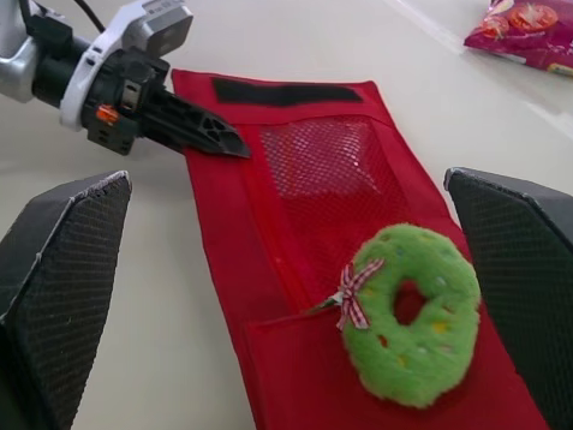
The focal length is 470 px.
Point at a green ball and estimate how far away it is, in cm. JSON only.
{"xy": [407, 364], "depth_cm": 18.7}
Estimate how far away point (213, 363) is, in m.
0.237
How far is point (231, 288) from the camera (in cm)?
26.1
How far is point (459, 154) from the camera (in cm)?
38.8
